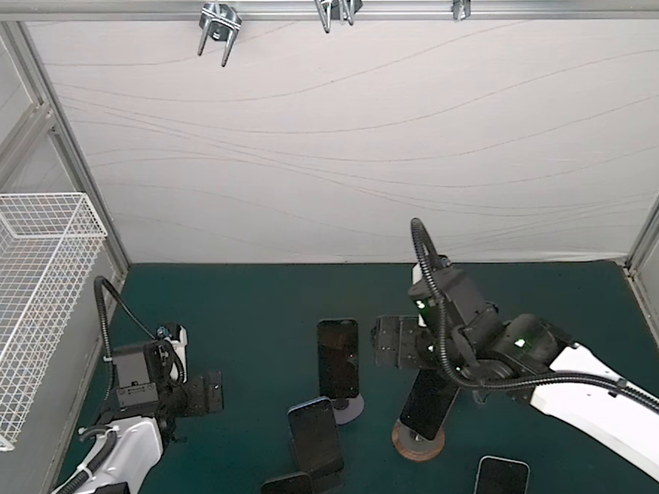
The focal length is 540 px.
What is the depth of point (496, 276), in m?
1.237
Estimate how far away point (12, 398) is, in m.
0.606
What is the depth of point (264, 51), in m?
0.895
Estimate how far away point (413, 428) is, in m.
0.910
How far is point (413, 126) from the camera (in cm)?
101.2
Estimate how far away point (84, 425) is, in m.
0.981
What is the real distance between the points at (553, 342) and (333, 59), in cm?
64.4
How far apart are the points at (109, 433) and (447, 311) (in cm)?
38.1
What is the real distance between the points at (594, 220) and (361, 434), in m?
0.699
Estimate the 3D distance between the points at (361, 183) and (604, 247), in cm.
59.5
